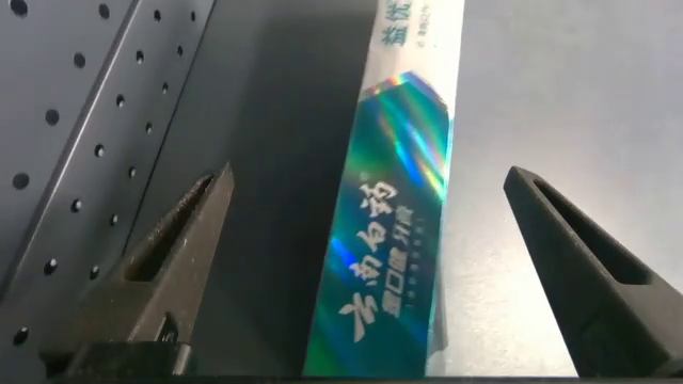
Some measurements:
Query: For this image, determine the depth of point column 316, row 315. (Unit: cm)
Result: Estimated at 11.3 cm.
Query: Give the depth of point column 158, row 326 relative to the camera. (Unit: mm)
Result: Roughly 76 mm.
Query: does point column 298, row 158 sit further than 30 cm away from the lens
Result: No.
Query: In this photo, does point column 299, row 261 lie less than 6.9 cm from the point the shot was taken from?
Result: No.
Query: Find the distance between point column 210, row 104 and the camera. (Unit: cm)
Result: About 19.4 cm from the camera.
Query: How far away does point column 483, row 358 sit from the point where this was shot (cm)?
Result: Point column 483, row 358 sits about 14.7 cm away.
